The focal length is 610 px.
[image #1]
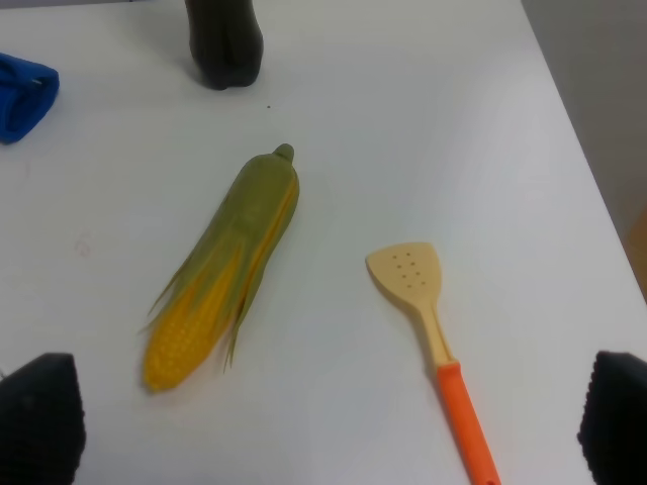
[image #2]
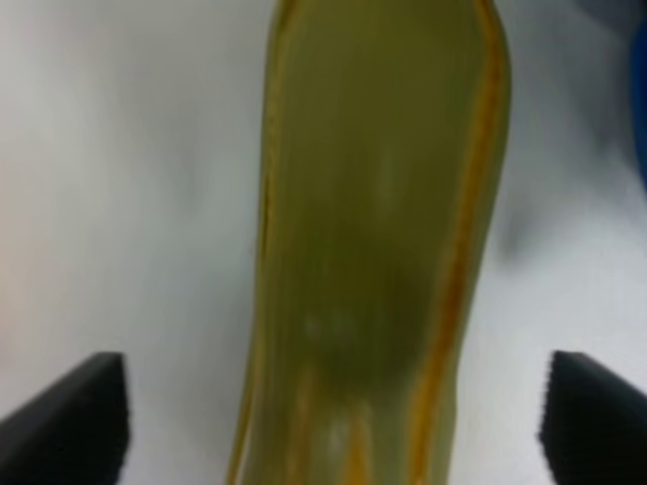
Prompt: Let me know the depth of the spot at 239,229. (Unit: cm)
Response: roughly 16.7cm

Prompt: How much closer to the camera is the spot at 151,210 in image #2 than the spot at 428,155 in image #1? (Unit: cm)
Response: 35.1cm

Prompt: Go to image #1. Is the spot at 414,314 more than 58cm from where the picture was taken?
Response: no

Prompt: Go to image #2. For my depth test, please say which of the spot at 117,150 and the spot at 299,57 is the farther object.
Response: the spot at 117,150

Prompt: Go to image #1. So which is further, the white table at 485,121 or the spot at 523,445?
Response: the white table at 485,121

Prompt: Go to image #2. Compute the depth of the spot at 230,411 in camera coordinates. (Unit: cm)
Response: roughly 18.3cm

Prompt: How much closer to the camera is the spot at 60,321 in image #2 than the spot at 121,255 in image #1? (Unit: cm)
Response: 26.7cm

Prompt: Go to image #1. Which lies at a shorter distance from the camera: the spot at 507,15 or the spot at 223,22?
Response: the spot at 223,22

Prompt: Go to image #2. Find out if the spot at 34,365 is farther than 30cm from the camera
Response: no

